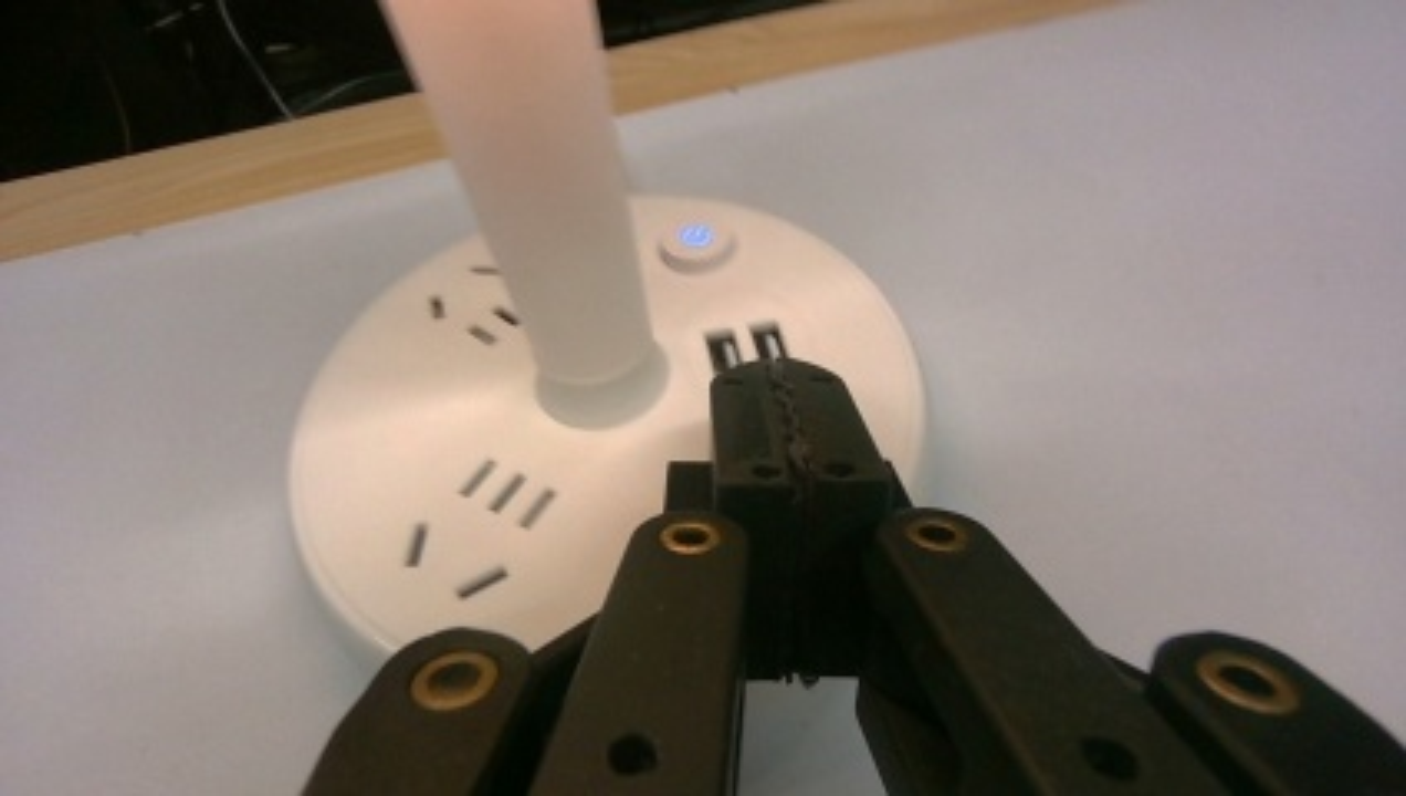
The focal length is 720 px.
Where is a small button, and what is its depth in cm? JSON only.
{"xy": [694, 243], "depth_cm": 15.3}
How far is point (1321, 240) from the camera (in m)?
0.18
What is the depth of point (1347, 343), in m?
0.16
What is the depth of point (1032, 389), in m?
0.16
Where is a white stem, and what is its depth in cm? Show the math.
Pixel: (528, 184)
Edge pixels: (473, 201), (616, 139)
Apparent span = sqrt((616 - 473)^2 + (201 - 139)^2) = 156 px
Physical span: about 2.1 cm
Depth = focal length * physical span / apparent span = 720 * 2.1 / 156 = 9.7 cm
